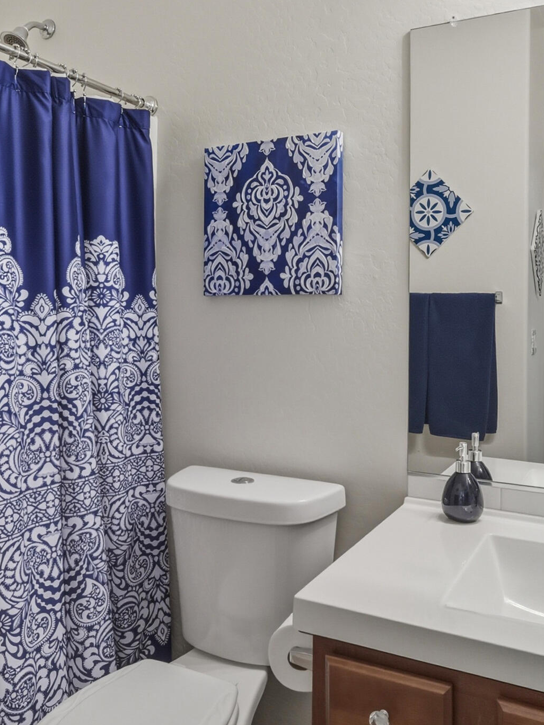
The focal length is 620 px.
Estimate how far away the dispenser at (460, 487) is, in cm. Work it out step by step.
Endpoints: (457, 445), (476, 521)
Real size: about 17.5 cm
Size in the image = sqrt((476 - 457)^2 + (521 - 445)^2) = 78 px
Depth = focal length * real size / size in the image = 620 * 17.5 / 78 = 139.1 cm
